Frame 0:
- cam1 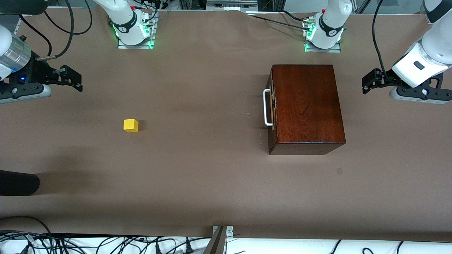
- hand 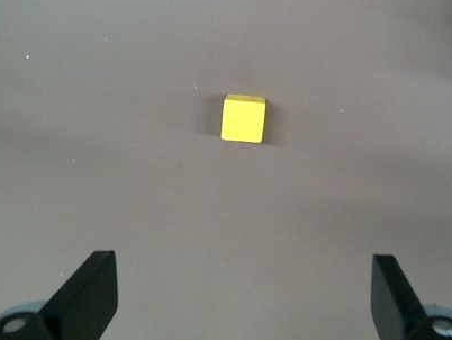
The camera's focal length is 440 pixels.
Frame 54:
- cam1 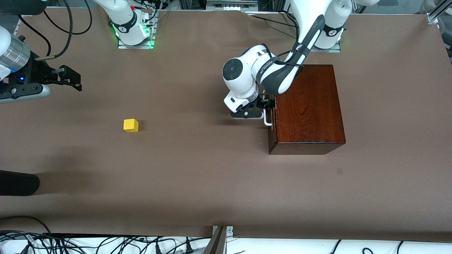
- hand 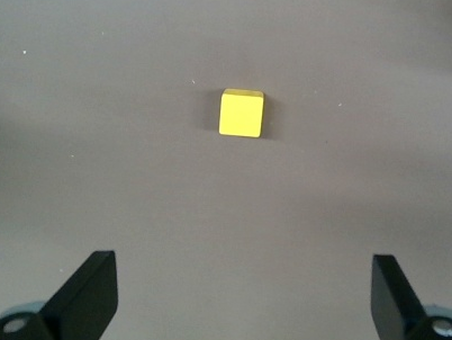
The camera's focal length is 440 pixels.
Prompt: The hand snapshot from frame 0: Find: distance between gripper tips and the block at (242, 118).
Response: 36.4 cm

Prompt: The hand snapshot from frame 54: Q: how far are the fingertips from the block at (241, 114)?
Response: 36.3 cm

